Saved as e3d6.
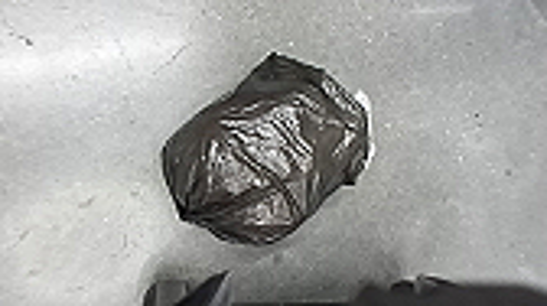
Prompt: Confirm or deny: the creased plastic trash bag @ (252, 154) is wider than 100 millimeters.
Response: yes

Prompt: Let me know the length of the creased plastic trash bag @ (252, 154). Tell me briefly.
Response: The overall length of the creased plastic trash bag @ (252, 154) works out to 328 millimeters.

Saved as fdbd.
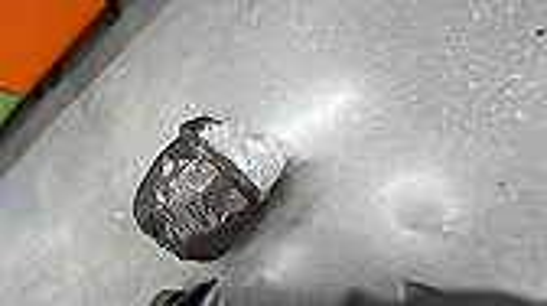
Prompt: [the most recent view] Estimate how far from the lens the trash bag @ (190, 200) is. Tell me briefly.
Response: From the lens, the trash bag @ (190, 200) is about 579 millimeters away.

